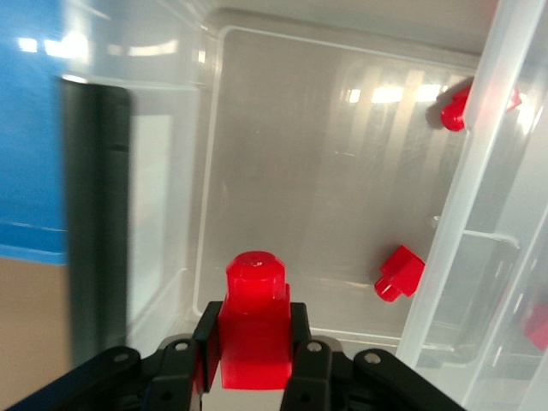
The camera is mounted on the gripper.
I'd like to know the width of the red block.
3.0 centimetres.
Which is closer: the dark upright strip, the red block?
The red block.
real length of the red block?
6.0 centimetres.
